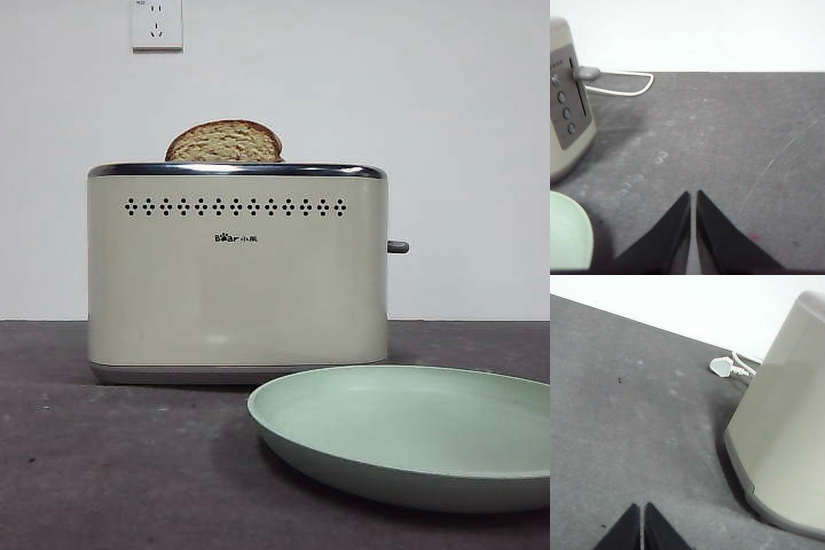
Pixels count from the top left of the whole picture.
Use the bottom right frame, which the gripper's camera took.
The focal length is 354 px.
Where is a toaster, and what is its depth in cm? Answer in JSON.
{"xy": [809, 436], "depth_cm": 27.7}
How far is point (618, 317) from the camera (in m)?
0.707
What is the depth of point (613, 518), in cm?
28.0
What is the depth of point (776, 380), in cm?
32.0
